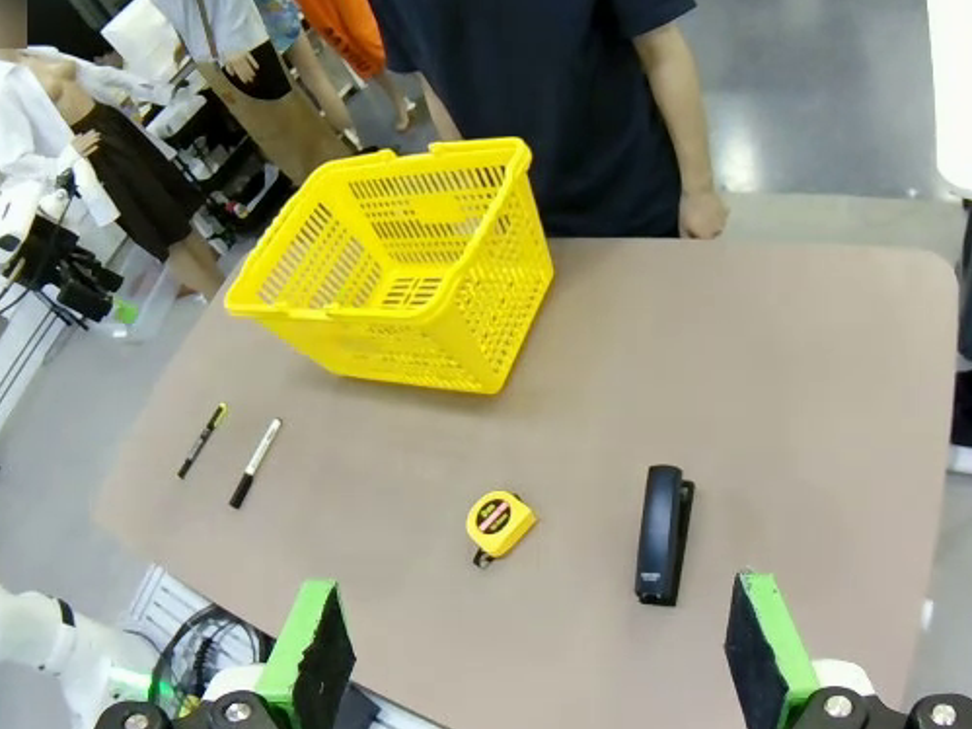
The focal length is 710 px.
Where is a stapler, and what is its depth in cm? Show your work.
Location: (663, 533)
Edges: (653, 605), (673, 466)
Apparent size = √((673 - 653)² + (605 - 466)²) = 140 px
Physical size ≈ 12.0 cm
Distance from the camera = focal length × physical size / apparent size = 710 × 12.0 / 140 = 60.9 cm
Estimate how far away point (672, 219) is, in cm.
109.3
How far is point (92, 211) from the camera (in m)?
2.007
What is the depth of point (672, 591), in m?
0.569
